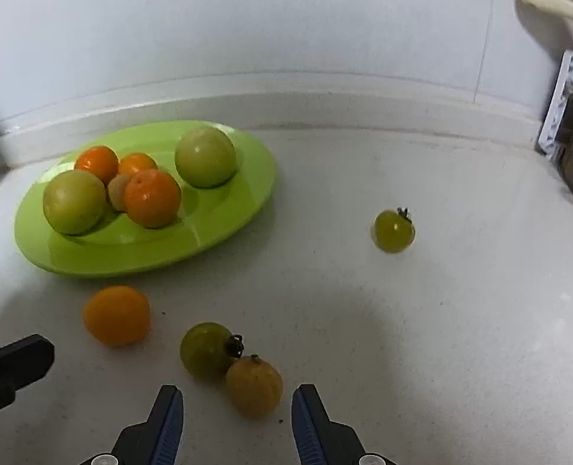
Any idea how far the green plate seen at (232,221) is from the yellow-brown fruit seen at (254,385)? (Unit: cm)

The distance is about 11.8 cm.

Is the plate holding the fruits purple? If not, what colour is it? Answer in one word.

Green

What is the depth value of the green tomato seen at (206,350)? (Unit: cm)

I'd estimate 15.7 cm.

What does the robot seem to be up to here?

Picking up small fruits

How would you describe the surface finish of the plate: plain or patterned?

Plain, with no pattern

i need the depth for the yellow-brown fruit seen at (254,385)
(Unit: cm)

It's 14.5 cm away.

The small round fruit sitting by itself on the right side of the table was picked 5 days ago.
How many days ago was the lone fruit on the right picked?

It was picked 5 days ago.

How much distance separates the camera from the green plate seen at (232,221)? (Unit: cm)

It's 23.5 cm away.

